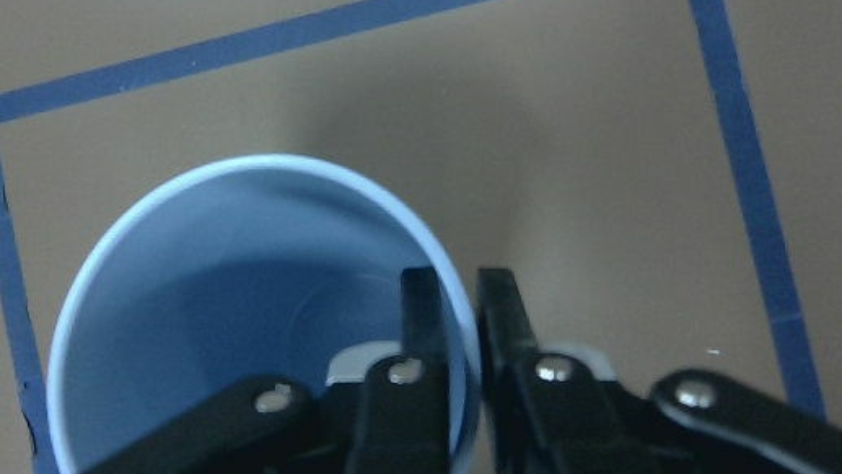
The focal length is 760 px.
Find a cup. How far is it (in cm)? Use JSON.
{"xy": [258, 264], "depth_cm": 19.9}
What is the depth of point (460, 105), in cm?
23.7
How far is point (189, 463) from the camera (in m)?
0.09
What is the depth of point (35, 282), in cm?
25.6
